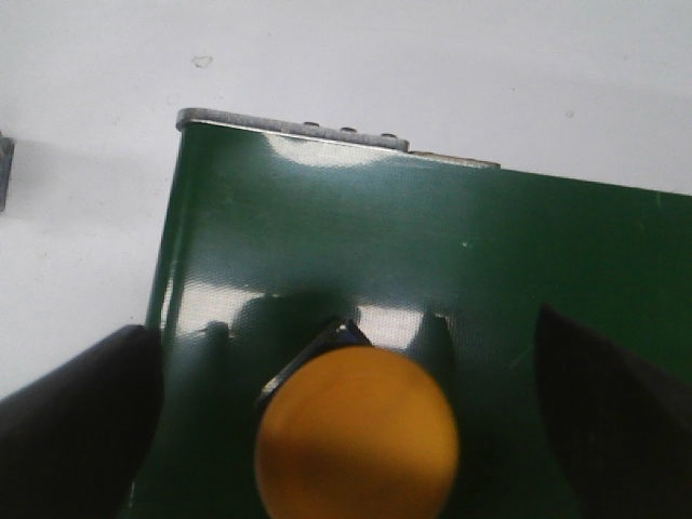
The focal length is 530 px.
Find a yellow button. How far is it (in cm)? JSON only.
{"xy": [359, 438], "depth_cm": 10.2}
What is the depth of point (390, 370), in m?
0.11
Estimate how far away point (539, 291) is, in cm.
18.0
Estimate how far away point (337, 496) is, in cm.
9.9
